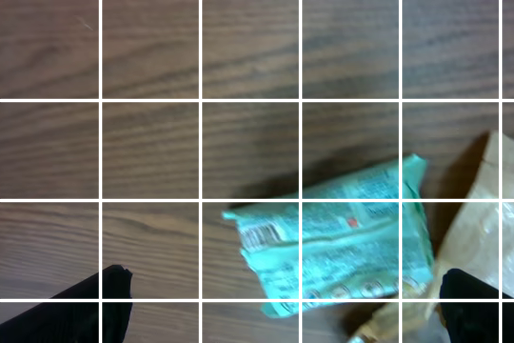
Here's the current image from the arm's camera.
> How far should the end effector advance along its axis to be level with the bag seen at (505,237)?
44 mm
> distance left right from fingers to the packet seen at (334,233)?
24 mm to the right
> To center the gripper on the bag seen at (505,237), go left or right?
right
